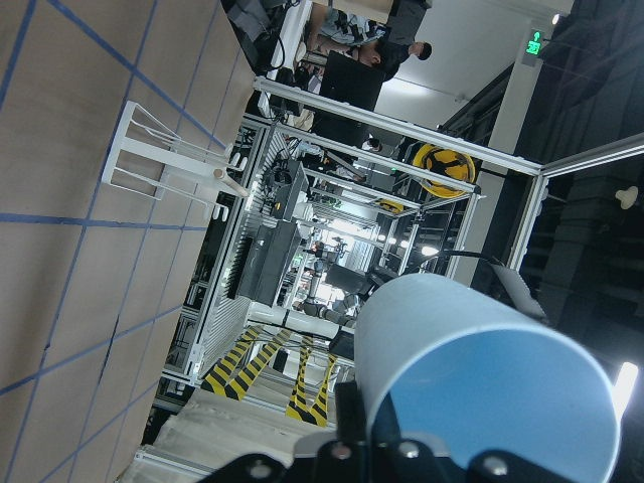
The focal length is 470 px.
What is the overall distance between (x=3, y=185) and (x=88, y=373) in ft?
1.634

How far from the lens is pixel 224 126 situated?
1.264 metres

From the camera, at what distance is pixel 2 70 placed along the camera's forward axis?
1.489 ft

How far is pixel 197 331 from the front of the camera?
2000 mm

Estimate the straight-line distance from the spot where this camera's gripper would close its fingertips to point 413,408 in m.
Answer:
0.043

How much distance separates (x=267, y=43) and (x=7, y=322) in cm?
110.9

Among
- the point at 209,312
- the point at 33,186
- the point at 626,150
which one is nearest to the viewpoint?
the point at 33,186

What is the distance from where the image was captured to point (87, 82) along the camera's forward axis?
596 millimetres

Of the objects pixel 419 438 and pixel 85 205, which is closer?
pixel 419 438

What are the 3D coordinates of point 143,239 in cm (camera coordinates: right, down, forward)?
(-36.6, -0.7, 94.3)

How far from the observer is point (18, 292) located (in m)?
0.590

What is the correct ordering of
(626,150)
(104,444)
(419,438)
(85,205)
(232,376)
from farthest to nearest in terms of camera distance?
(232,376), (104,444), (626,150), (85,205), (419,438)

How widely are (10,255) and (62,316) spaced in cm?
19.8

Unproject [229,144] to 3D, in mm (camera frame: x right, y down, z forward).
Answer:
(-274, -286, 1347)

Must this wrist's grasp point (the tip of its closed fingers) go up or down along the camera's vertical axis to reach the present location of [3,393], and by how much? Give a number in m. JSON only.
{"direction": "down", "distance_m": 0.146}

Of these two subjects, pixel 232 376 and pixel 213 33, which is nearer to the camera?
pixel 213 33

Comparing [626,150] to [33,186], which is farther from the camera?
[626,150]

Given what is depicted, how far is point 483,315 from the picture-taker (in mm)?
134

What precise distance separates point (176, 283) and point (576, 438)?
1225 millimetres

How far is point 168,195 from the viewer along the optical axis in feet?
3.291

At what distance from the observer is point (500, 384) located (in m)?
0.181

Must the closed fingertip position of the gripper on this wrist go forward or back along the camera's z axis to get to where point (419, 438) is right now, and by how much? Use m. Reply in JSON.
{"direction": "back", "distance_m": 0.038}

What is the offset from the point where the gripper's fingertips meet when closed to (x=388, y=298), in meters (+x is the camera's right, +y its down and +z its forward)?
(0.014, -0.035, 0.029)

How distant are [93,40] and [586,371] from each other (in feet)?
2.115

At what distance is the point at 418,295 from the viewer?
17.5 cm

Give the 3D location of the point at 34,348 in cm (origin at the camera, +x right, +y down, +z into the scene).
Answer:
(-41.6, 15.1, 66.8)

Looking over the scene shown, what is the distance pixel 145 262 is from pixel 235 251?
1030 millimetres
